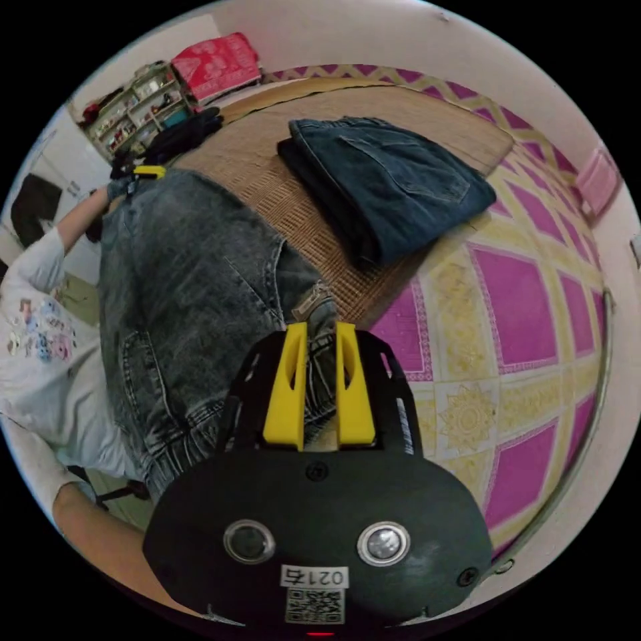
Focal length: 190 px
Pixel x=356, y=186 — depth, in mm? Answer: 191mm
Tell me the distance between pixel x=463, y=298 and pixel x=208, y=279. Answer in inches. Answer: 12.4in
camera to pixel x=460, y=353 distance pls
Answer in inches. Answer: 6.8in
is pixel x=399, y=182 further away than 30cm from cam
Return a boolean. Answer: false
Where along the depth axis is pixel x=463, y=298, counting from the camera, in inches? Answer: 7.4in
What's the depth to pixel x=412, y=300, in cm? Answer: 19.4cm
